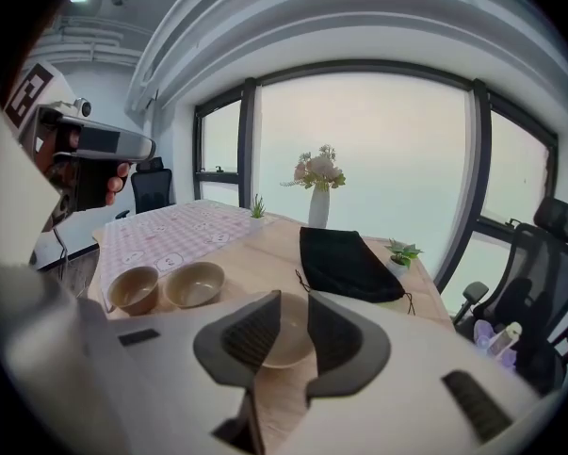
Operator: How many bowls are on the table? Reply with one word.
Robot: Three
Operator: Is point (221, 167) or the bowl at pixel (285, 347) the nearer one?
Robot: The bowl at pixel (285, 347).
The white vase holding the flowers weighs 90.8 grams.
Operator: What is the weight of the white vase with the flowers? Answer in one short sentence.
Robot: The white vase weighs 90.8 grams.
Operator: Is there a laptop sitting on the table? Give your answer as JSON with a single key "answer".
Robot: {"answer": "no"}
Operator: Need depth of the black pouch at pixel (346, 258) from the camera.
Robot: 389 millimetres.
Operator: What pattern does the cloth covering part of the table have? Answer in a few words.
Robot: Pink and white checks
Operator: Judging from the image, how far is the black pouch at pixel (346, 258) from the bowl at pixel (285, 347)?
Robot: 291 millimetres.
